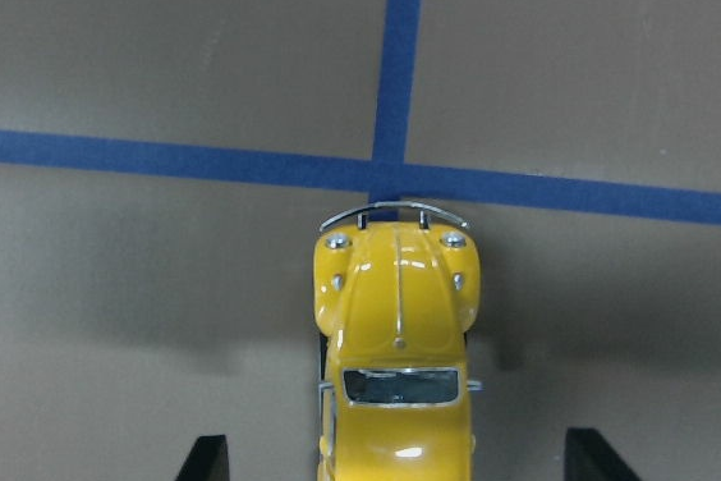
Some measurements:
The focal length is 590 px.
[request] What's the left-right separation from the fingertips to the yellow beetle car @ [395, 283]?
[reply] Right 1 mm
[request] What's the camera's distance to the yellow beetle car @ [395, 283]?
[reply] 162 mm
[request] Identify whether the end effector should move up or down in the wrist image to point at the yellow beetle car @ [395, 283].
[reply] Up
